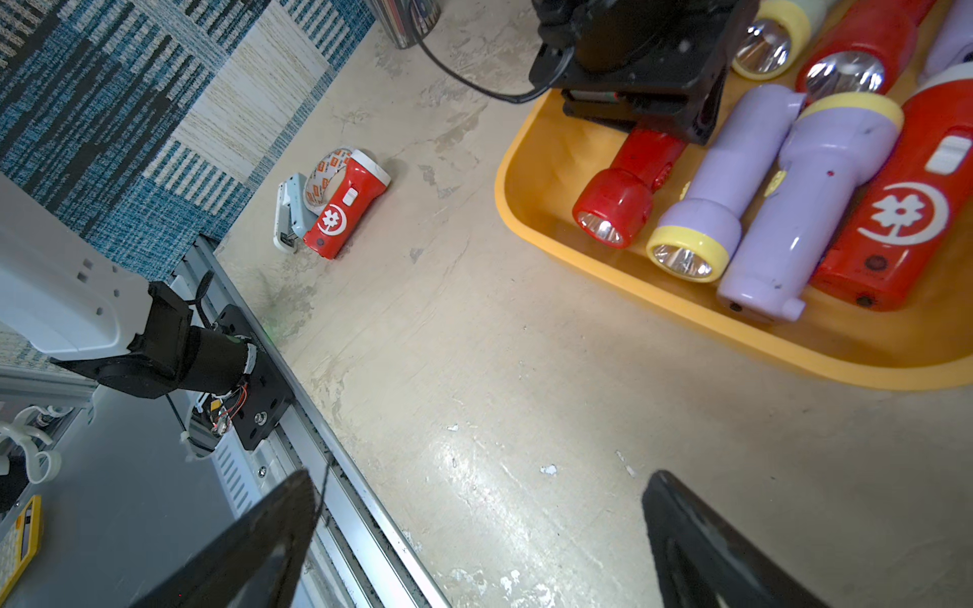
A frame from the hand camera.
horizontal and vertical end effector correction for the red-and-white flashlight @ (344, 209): left 15.7 centimetres, then up 0.2 centimetres
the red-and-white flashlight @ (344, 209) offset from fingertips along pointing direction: 32.7 centimetres
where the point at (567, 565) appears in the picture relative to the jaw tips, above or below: below
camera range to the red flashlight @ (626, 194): 23.3 centimetres
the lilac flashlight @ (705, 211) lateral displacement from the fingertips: right 13.9 centimetres
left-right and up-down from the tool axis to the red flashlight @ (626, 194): right 9.8 centimetres, then up 4.4 centimetres
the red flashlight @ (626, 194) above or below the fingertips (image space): above
